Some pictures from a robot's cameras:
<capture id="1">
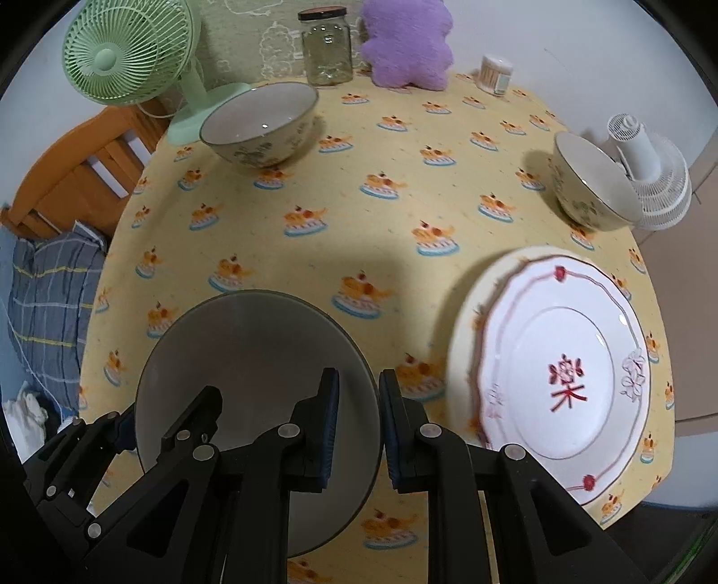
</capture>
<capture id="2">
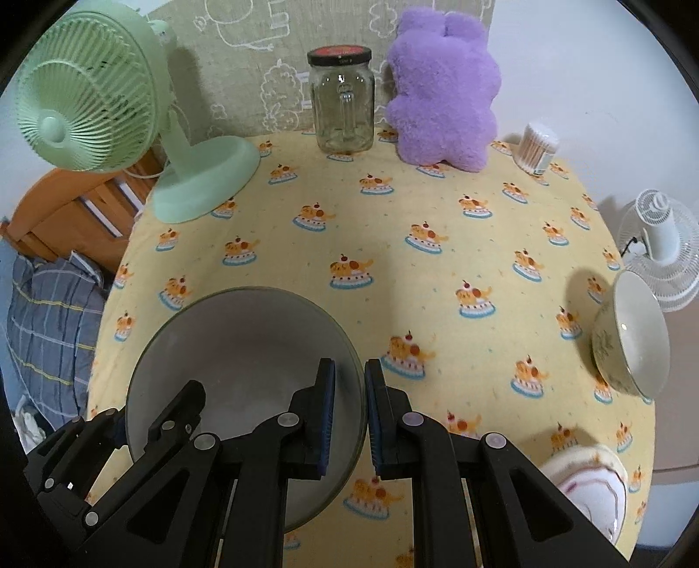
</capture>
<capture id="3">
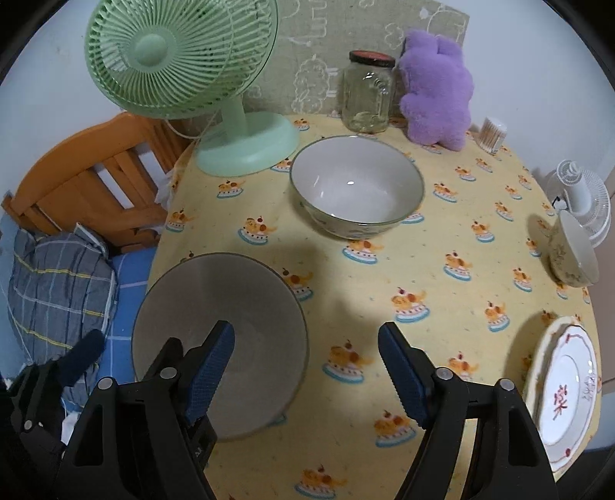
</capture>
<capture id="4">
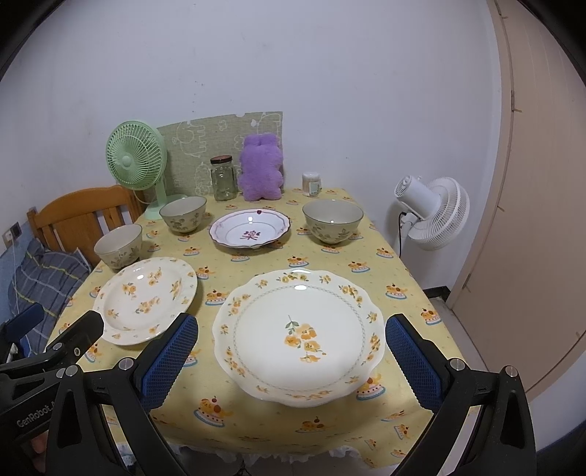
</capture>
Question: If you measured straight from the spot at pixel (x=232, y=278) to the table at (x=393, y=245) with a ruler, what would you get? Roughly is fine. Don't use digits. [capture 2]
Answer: Six inches.

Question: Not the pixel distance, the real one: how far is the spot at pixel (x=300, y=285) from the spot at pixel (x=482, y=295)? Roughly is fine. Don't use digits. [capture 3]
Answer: Eight inches.

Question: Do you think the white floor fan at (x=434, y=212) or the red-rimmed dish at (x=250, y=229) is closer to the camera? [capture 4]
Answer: The red-rimmed dish.

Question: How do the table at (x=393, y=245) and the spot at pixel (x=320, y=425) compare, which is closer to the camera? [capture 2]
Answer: The spot at pixel (x=320, y=425).

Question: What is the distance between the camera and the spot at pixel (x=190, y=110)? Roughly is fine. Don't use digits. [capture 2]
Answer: Twelve inches.

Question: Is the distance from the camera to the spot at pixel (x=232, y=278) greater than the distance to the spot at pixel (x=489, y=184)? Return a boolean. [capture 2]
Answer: False

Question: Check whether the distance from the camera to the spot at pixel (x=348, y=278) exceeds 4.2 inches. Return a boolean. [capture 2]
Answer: True

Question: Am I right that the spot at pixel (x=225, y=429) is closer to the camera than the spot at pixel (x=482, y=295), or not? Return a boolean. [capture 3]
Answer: True

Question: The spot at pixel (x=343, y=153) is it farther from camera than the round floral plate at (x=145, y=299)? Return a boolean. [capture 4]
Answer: True

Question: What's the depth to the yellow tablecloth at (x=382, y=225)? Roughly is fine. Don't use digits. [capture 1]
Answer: Nine inches.

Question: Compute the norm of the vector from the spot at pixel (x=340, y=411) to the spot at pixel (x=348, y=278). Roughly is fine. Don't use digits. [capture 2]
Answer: Six inches.

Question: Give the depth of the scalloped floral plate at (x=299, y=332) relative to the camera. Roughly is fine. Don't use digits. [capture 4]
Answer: Eleven inches.

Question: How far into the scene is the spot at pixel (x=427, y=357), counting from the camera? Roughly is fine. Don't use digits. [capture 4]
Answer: Three inches.

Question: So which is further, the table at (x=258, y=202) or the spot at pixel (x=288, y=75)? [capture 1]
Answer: The spot at pixel (x=288, y=75).

